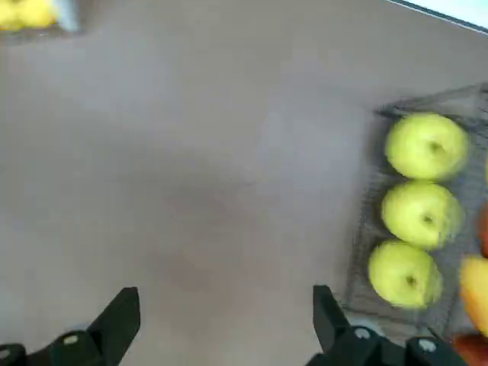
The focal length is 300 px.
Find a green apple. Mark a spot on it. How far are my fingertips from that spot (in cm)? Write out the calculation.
Where the fingertips would meet: pixel (228, 287), depth ≈ 15.6 cm
Green apple: pixel (428, 146), depth ≈ 46.1 cm
Ahead = object depth - fingertip depth = 46.1 - 15.6 = 30.5 cm
Right of the fingertips ≈ 29.6 cm
Down from the fingertips ≈ -11.4 cm
Distance = sqrt(ahead^2 + right^2 + down^2) = sqrt(30.5^2 + 29.6^2 + (-11.4)^2) = 44.0 cm
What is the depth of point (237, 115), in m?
0.585
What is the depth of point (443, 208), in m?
0.467
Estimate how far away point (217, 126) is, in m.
0.591
